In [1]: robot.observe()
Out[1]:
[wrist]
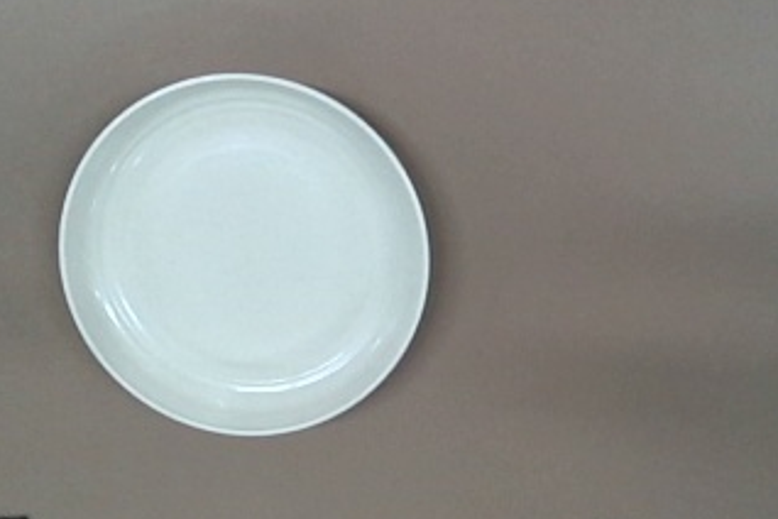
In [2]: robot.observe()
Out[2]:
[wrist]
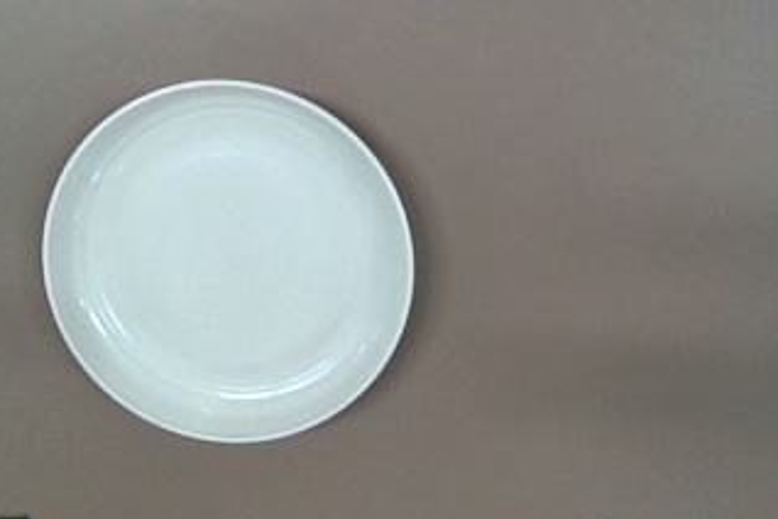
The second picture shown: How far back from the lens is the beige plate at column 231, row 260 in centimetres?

Close to 52.3 centimetres.

